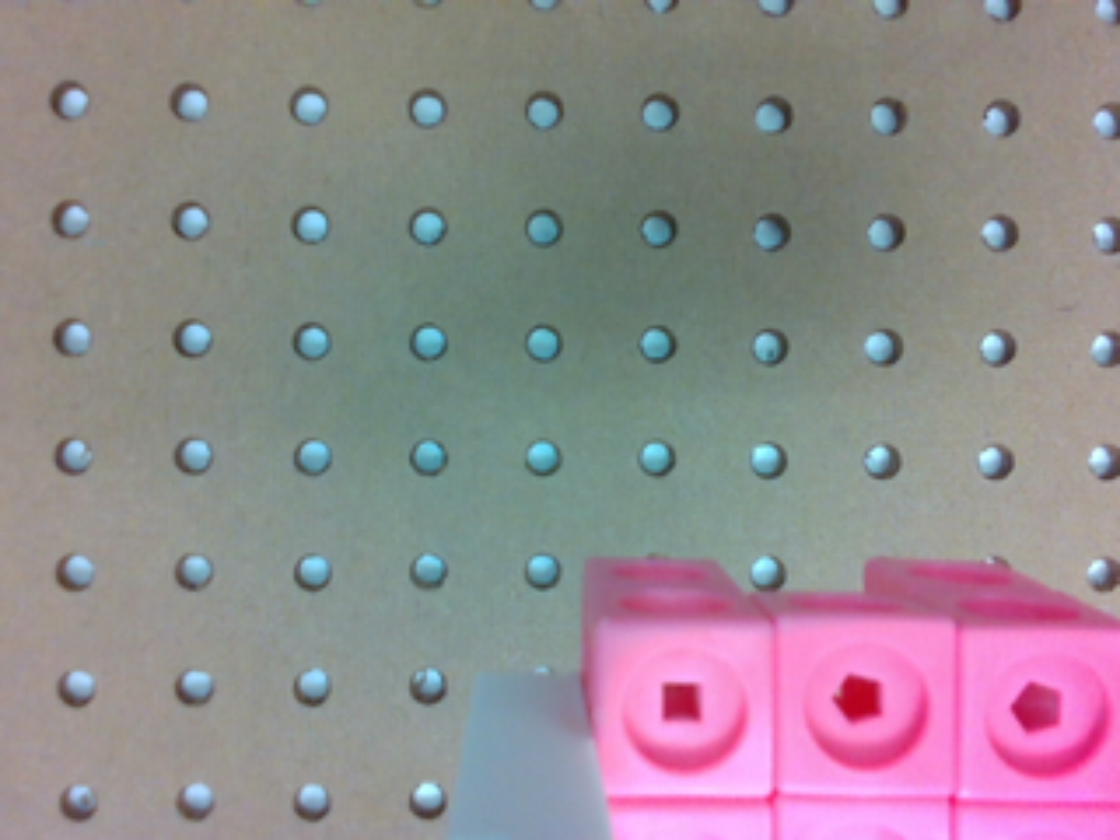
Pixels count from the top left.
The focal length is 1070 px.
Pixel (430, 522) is 0.0 centimetres above the table.
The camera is 23.8 centimetres above the table.
